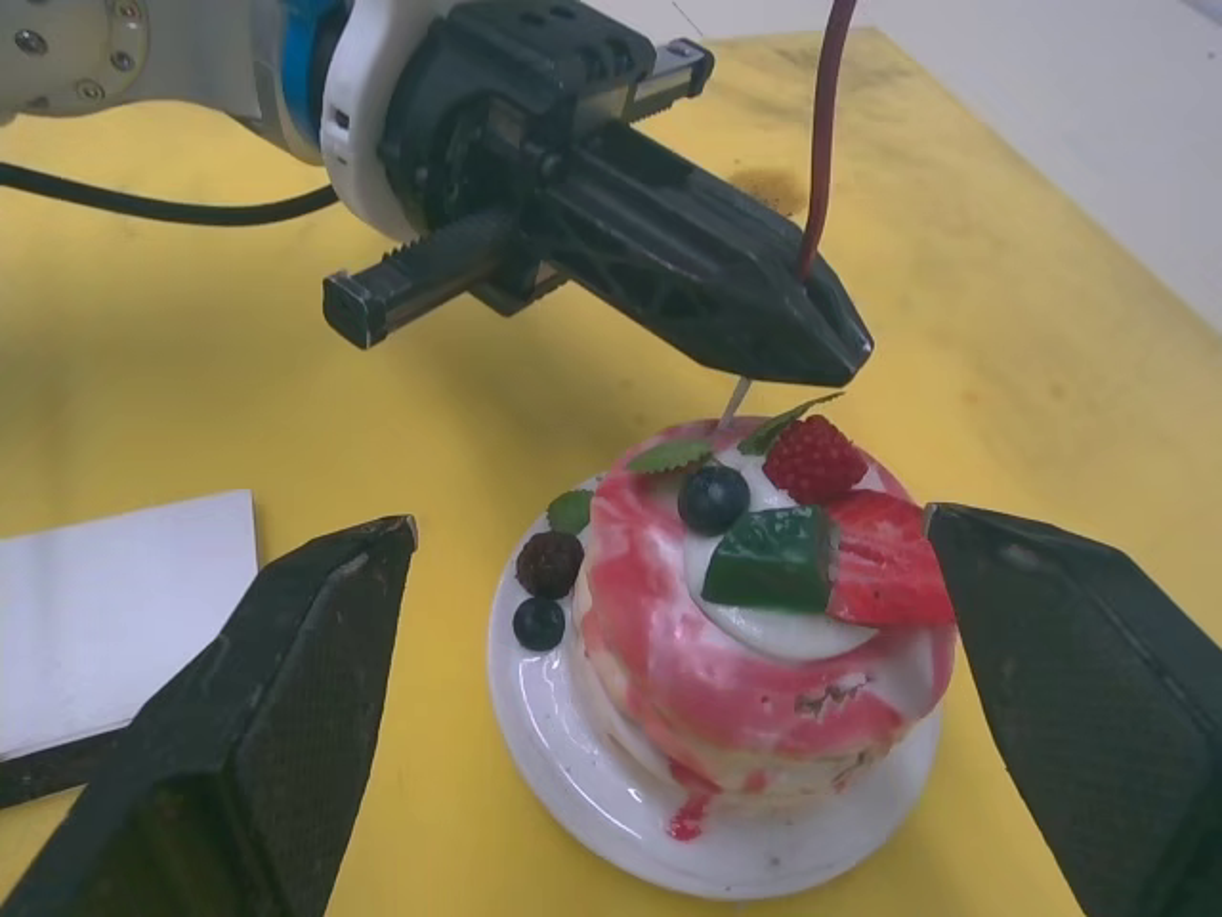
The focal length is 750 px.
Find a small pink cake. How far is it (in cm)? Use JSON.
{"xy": [753, 677], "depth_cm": 14.0}
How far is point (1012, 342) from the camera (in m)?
0.311
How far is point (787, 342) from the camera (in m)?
0.151
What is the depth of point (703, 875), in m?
0.168
